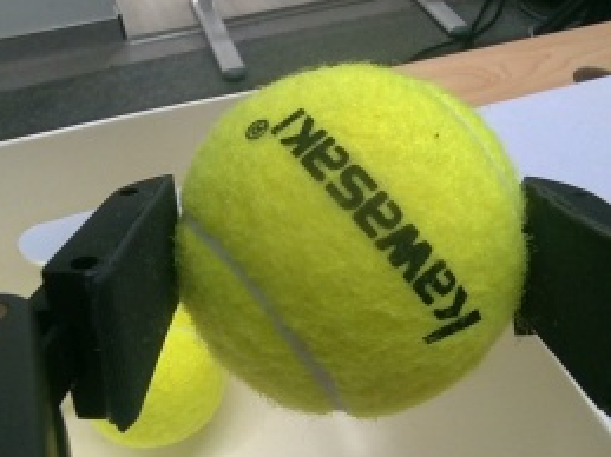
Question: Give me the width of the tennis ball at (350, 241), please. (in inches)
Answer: approx. 2.6in

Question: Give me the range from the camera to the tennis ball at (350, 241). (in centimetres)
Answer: approx. 8.8cm

